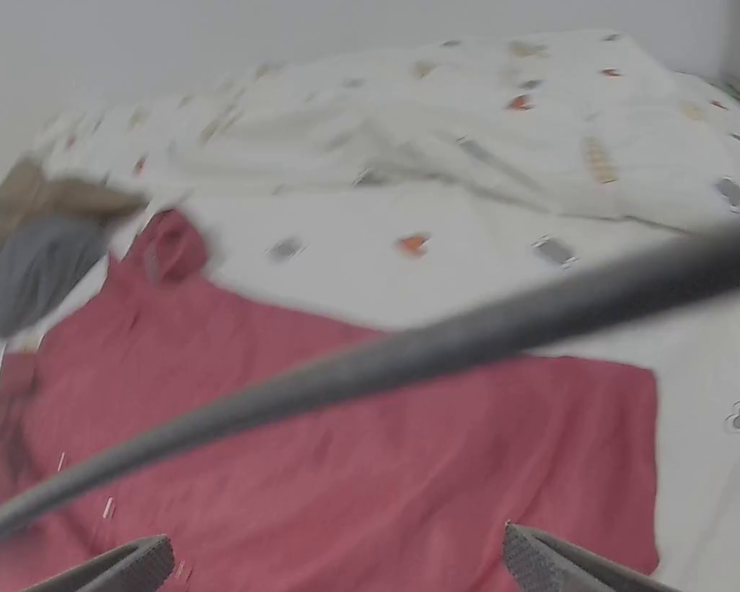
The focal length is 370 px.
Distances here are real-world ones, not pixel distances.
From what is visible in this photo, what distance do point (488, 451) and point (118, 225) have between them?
0.674 m

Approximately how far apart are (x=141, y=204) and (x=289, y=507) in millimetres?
615

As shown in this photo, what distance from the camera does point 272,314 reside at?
1.115 feet

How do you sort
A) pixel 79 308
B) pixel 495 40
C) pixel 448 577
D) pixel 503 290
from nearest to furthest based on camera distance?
1. pixel 448 577
2. pixel 503 290
3. pixel 79 308
4. pixel 495 40

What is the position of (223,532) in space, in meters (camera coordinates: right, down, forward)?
(-0.098, 0.158, 0.209)

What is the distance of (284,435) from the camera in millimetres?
257

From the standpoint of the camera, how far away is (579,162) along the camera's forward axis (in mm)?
348

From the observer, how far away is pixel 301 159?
51.2 cm

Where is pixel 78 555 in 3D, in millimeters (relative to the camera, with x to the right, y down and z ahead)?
(-219, 187, 187)

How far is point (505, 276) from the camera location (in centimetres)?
33.2

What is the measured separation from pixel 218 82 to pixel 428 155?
0.775m

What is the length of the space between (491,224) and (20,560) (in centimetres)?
55.4

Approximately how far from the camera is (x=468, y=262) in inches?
13.87

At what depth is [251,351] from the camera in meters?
0.319

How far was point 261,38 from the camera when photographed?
2.787 ft

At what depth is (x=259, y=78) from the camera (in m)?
0.842

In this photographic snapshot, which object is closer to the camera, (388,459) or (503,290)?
(388,459)

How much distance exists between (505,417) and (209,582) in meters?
0.228

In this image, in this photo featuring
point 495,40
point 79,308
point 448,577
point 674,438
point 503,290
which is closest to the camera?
point 448,577

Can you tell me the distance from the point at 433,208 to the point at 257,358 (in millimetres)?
252

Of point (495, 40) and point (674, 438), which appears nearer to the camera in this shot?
point (674, 438)

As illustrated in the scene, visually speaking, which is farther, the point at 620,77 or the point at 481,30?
the point at 481,30

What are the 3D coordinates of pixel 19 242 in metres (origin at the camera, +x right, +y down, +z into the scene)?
(-0.503, -0.099, 0.412)
